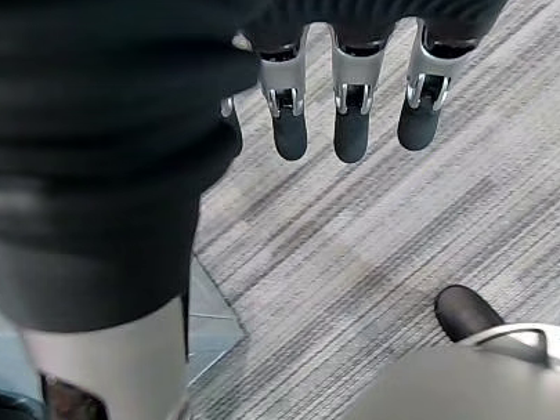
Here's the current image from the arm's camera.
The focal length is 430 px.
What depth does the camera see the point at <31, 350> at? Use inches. 2.6
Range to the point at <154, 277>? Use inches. 2.4
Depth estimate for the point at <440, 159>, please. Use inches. 23.3
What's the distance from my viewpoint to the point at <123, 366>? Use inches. 2.5
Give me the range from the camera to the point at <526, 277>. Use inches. 20.5
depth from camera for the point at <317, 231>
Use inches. 24.4
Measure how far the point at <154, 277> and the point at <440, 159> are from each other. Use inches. 23.0
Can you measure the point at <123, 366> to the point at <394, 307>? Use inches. 21.0
